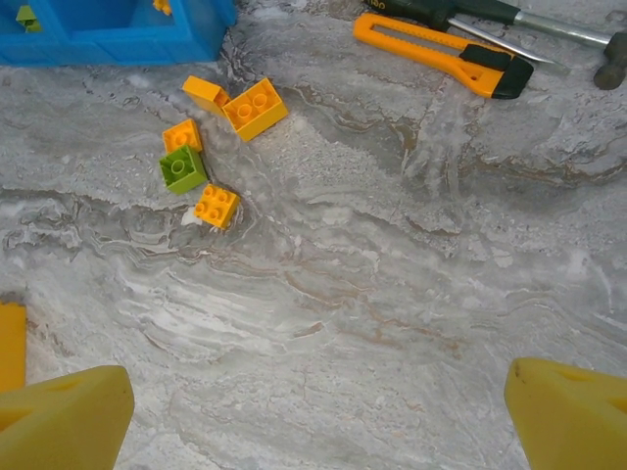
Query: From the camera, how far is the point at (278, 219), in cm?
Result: 32.0 cm
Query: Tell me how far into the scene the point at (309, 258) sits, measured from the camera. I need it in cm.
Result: 30.5 cm
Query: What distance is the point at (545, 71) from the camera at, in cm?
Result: 29.1 cm
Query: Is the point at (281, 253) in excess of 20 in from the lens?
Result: No
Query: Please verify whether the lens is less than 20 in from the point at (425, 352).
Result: Yes
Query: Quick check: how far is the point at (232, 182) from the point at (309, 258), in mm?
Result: 102 mm
